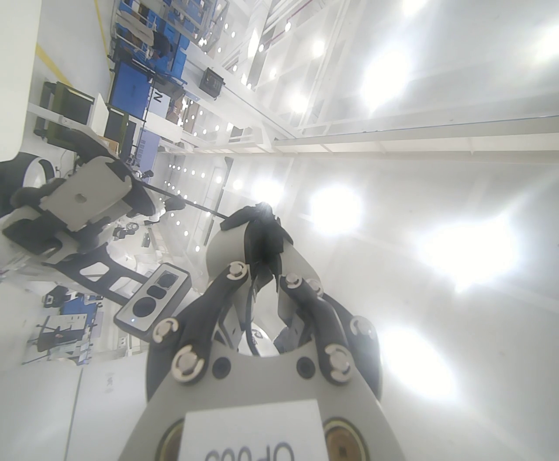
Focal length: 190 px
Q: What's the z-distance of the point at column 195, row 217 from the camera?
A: approx. 638.1 centimeters
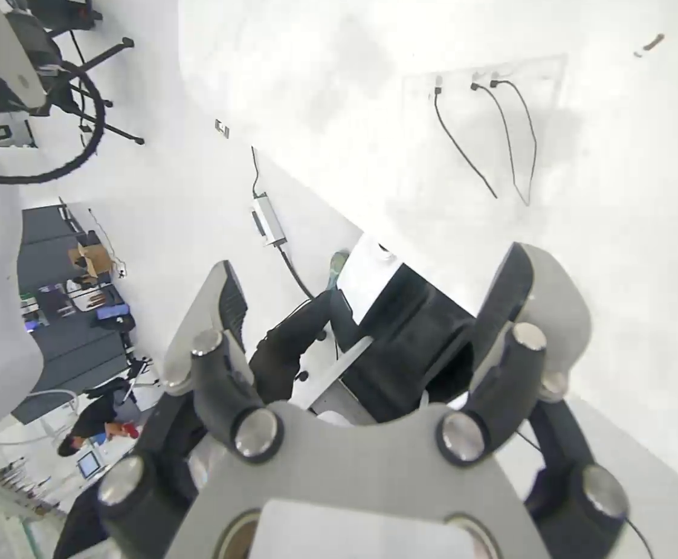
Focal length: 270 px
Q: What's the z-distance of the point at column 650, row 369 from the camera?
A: approx. 17.8 centimeters
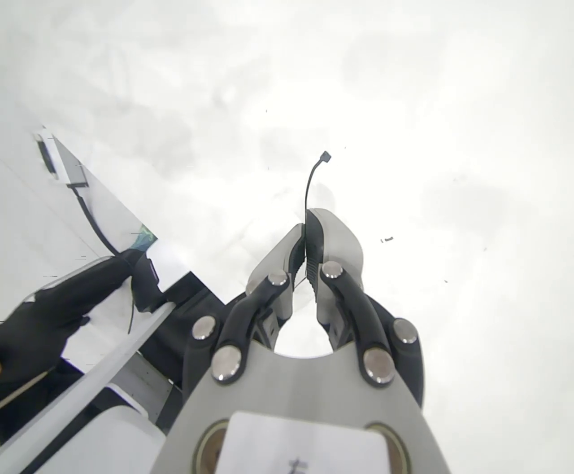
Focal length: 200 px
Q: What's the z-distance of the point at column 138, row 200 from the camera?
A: approx. 22.6 centimeters
